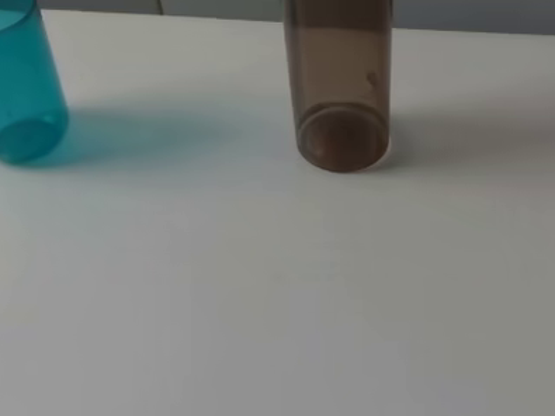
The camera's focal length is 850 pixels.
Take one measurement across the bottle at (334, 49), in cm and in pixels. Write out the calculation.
Actual size ≈ 6.0 cm
Edge pixels: (287, 49), (389, 49)
Apparent size = 389 − 287 = 102 px
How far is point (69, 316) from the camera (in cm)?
45.8
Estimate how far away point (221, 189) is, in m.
0.533
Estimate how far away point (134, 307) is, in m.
0.465
